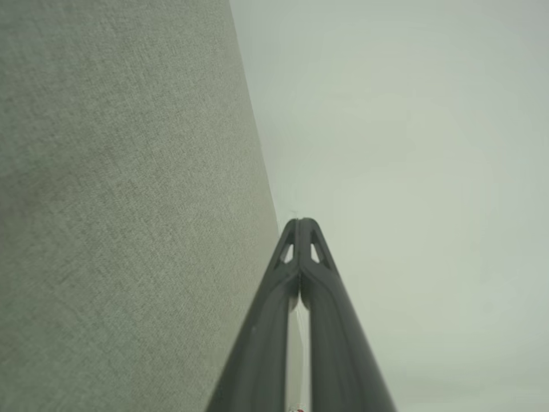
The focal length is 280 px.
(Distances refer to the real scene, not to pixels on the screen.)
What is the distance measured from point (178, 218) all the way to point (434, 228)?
2.037ft

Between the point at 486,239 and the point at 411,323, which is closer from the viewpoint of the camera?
the point at 486,239

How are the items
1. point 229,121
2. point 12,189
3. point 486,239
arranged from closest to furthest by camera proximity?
point 12,189 < point 229,121 < point 486,239

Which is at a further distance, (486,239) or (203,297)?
(486,239)

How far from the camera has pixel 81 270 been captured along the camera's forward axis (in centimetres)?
12.0

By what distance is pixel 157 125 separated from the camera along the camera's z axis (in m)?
0.152

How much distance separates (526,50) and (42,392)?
65.9 cm

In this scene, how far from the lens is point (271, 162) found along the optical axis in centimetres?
61.7

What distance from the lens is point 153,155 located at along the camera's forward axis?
0.493 ft

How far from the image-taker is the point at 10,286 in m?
0.098

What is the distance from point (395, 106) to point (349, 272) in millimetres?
451

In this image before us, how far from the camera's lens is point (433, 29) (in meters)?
0.416

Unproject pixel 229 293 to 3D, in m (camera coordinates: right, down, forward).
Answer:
(-0.037, 0.072, 0.234)

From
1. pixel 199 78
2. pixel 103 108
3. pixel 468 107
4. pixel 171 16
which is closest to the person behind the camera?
pixel 103 108

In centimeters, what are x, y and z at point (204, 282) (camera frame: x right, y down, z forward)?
(-4.9, 5.3, 19.9)

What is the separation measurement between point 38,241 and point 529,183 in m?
0.719

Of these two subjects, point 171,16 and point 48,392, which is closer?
point 48,392

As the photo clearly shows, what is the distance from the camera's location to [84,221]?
11.9 cm

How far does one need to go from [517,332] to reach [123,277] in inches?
39.95

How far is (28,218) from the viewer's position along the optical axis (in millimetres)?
101

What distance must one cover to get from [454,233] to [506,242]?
0.116 meters

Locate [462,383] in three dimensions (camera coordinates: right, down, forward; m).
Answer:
(0.620, 0.591, 0.869)

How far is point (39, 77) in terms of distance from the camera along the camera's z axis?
0.325ft
